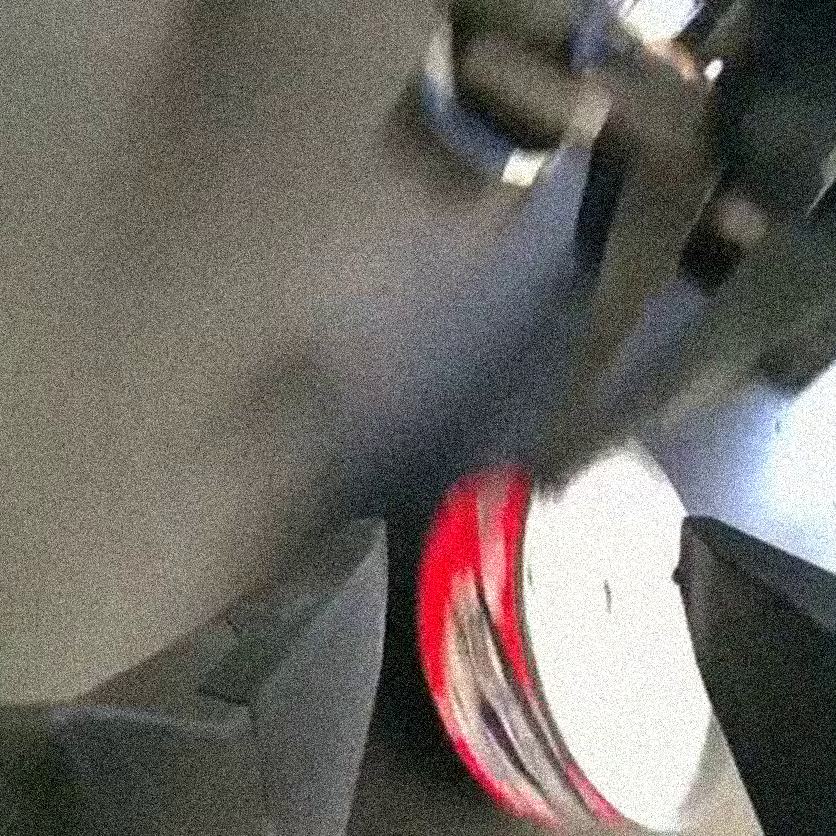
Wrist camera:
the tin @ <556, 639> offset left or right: right: 6 millimetres
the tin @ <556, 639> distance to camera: 151 millimetres
